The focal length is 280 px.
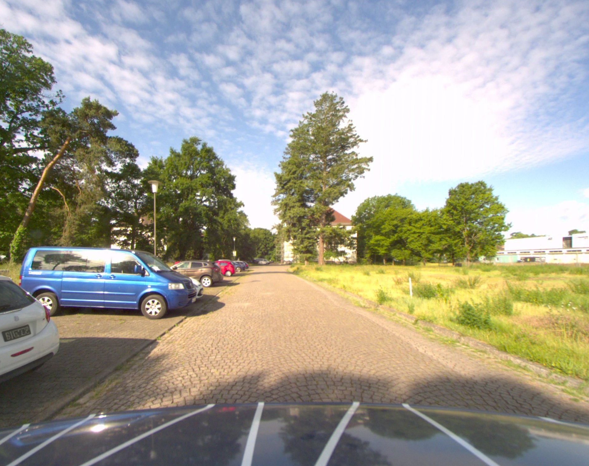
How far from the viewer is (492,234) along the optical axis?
36.1 metres

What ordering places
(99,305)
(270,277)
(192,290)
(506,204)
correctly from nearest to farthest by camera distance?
(99,305)
(192,290)
(270,277)
(506,204)

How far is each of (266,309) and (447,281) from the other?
16.7 m

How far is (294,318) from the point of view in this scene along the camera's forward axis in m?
7.71

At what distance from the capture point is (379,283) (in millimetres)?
18998

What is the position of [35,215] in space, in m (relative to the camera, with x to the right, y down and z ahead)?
(-28.17, -1.98, 27.83)

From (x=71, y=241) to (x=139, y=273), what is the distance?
29.6 meters

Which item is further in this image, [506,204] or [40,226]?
[506,204]

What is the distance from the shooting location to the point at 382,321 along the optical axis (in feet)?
26.4

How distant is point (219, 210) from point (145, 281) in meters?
51.8

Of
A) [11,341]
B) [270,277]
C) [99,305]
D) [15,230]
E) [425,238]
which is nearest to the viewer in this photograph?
[11,341]

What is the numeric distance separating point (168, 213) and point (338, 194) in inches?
1331

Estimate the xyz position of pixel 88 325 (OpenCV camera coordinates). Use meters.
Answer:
(-5.46, 2.42, 6.64)

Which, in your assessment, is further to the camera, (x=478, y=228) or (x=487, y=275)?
(x=478, y=228)

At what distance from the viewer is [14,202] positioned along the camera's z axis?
26429mm

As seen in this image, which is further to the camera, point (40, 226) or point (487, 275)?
point (40, 226)

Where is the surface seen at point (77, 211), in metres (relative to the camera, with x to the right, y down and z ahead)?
(-24.80, -2.50, 29.85)

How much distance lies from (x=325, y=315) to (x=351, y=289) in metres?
6.26

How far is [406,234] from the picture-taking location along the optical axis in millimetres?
51397

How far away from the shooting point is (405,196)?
2957 inches

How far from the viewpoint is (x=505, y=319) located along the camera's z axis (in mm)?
7269

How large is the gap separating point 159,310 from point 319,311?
4.85 metres

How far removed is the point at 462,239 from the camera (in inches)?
1473
